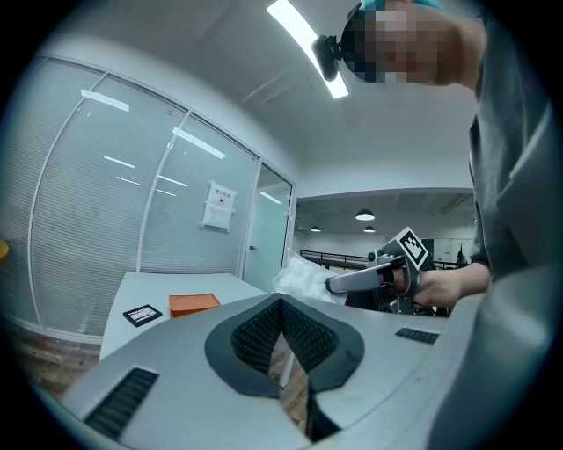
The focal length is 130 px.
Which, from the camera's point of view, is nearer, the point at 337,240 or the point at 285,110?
the point at 285,110

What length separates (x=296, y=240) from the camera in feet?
20.322

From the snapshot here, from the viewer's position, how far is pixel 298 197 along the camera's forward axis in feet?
8.523

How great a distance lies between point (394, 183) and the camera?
61.69 inches

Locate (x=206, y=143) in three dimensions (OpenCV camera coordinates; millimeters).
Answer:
(-834, -901, 1203)

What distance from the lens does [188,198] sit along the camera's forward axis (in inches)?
43.98

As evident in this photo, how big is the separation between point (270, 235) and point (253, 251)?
16.24 inches

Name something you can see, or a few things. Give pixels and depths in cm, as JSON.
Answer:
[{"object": "box", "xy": [193, 304], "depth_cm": 51.3}]

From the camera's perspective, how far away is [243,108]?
151.6 cm

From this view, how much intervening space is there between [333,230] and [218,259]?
5064 millimetres

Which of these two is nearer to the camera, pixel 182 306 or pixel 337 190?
pixel 182 306

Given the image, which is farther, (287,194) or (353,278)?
(287,194)

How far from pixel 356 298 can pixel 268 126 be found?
2.548 m

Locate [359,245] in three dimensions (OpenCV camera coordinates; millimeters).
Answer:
(3480, 918, 5459)

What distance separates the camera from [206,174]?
1240 mm

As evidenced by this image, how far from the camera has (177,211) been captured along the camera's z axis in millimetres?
1036

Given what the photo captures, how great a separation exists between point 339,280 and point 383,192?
2204 millimetres

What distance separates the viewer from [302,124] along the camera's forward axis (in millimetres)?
2283
